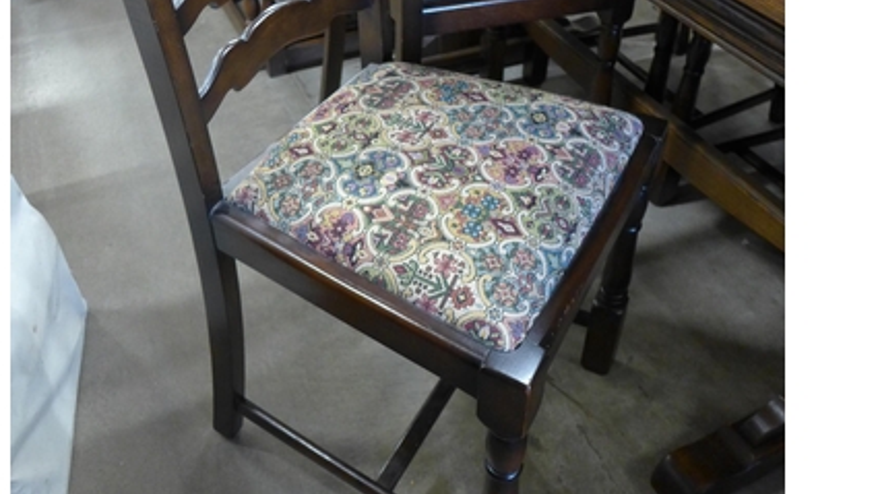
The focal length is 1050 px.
| length estimate for the floral tapestry upholstery seen at (445, 191) | 39.6 cm |
| sensor-to-floral tapestry upholstery seen at (445, 191) distance | 114.7 cm |
| estimated depth of the ladderback chair seen at (377, 156) | 119.5 cm |
